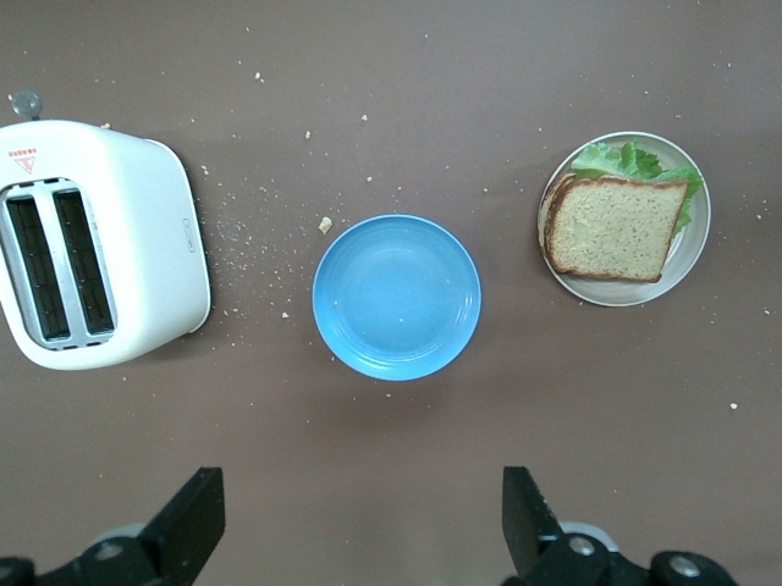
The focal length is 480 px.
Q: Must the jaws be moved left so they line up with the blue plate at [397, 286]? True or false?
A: False
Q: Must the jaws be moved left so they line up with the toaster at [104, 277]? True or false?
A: True
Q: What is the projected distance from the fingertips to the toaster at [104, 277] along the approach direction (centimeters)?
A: Close to 25.6 centimeters.
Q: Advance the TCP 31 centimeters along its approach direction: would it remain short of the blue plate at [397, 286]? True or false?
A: True
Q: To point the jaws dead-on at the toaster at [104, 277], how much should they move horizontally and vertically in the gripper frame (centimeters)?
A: Move 24.7 centimeters to the left and 5.8 centimeters up.
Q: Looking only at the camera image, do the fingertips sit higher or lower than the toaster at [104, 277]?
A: The fingertips are lower in the camera image.
